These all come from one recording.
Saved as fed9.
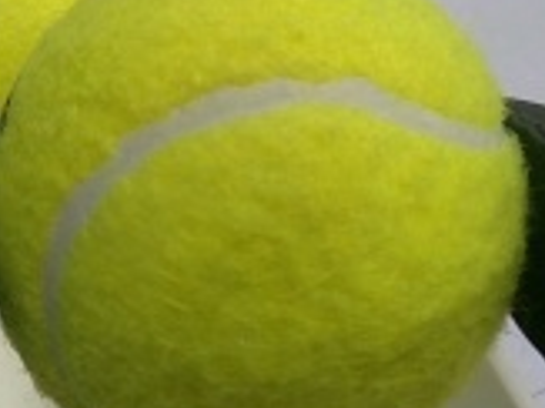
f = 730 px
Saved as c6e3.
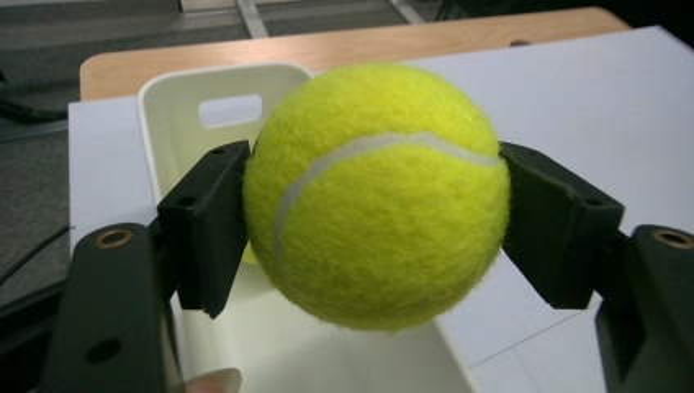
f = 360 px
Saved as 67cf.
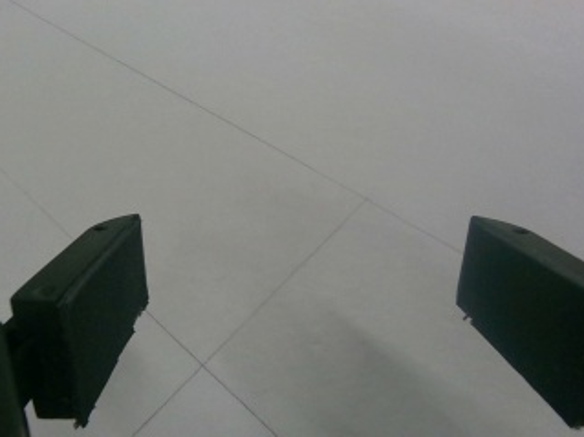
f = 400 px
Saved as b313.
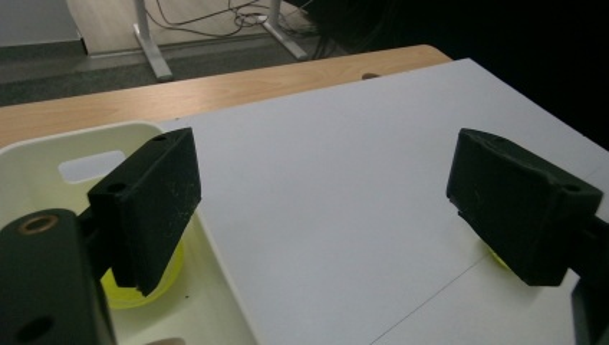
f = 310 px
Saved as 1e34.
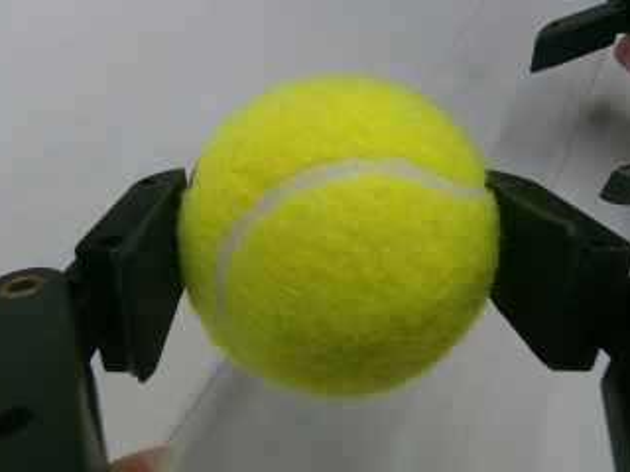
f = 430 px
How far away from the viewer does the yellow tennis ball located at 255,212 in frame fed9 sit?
7.5 cm or so.

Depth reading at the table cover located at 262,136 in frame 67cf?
Looks like 19.4 cm.

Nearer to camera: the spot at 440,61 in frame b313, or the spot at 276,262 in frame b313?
The spot at 276,262 in frame b313.

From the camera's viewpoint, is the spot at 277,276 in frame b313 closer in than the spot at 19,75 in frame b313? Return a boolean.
true

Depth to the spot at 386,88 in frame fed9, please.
Looks like 8.2 cm.

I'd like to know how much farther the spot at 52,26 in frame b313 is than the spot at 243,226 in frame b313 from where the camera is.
It's 124.0 cm farther away.

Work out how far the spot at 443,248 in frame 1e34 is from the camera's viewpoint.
Somewhere near 8.0 cm.

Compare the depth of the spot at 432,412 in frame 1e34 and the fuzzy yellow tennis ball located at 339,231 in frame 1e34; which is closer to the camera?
It's the fuzzy yellow tennis ball located at 339,231 in frame 1e34.

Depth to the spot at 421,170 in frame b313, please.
Around 38.8 cm.

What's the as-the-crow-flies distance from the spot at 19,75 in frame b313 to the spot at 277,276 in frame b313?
Just about 181.0 cm.

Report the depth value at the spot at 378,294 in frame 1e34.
Maybe 7.8 cm.

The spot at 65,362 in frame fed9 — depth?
About 8.4 cm.

